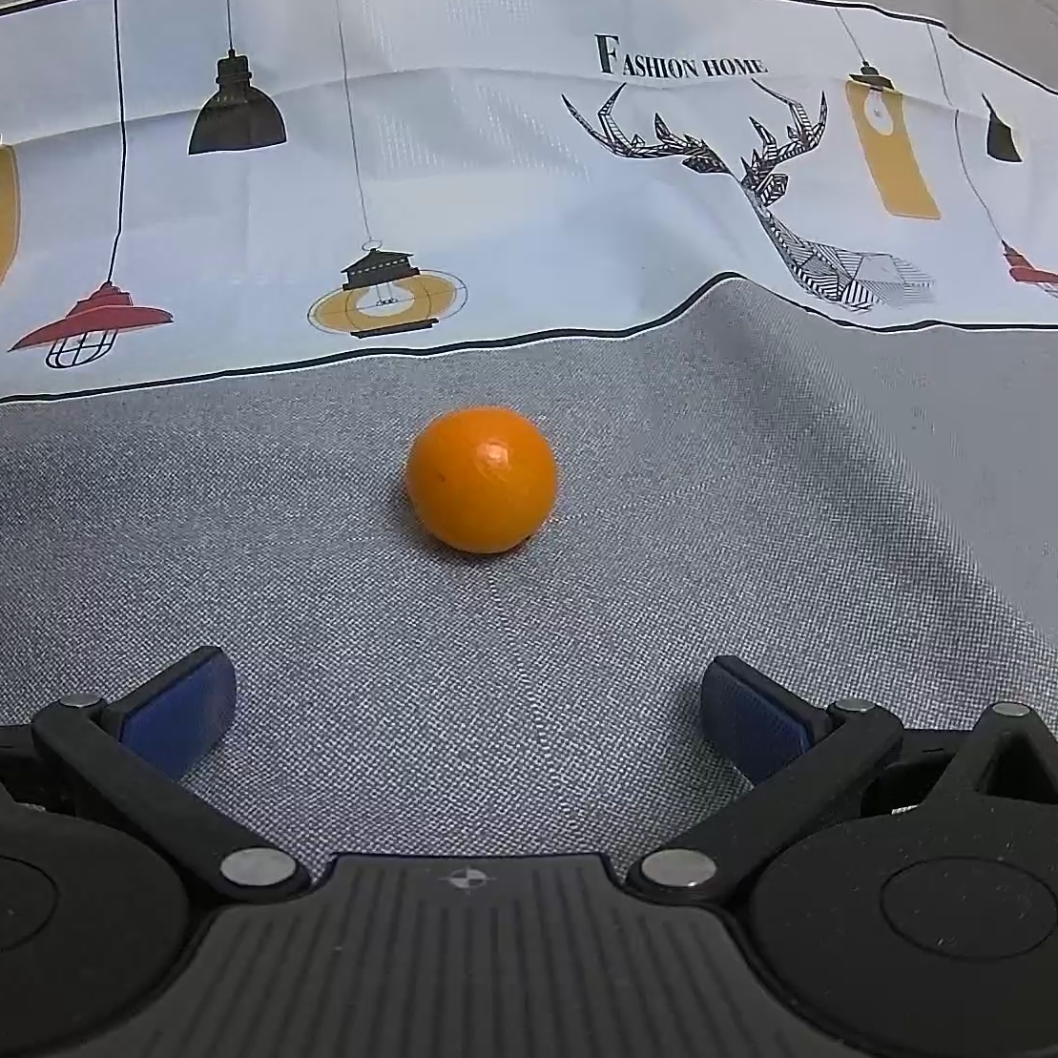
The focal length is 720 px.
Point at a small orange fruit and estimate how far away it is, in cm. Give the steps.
Location: (484, 482)
Endpoints: (404, 481), (557, 481)
Apparent span = 557 − 404 = 153 px
Physical span ≈ 3.9 cm
Distance = focal length × physical span / apparent span = 720 × 3.9 / 153 = 18.4 cm
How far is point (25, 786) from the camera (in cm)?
7.5
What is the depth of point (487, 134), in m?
0.38
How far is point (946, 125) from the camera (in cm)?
42.4
